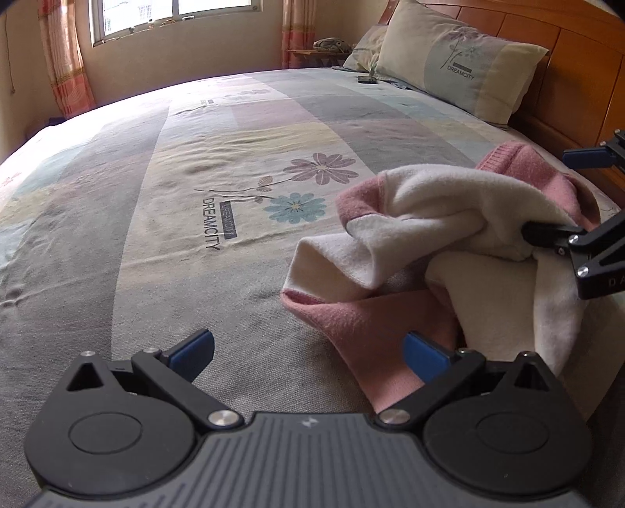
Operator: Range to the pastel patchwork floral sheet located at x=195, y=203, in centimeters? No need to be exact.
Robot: 34 centimeters.
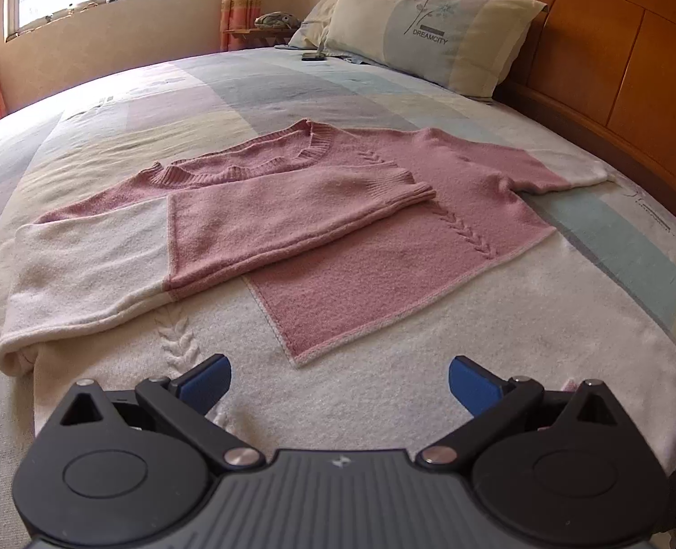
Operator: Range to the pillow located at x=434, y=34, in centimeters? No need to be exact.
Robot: 67 centimeters.
